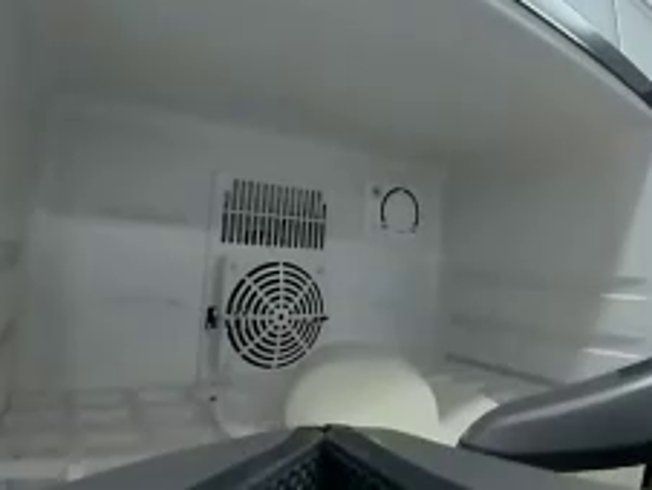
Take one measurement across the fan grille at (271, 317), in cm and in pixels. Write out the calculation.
Real size ≈ 8.1 cm
Edges: (235, 353), (313, 276)
Size in pixels = √((313 − 235)² + (353 − 276)²) = 110 px
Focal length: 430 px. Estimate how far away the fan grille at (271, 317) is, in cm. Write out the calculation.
Distance = focal length × real size ÷ size in pixels = 430 × 8.1 ÷ 110 = 31.7 cm
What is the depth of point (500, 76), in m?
0.203
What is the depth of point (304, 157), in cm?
33.8
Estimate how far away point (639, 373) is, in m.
0.106
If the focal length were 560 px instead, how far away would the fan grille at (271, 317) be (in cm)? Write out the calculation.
Distance = focal length × real size ÷ size in pixels = 560 × 8.1 ÷ 110 = 41.2 cm
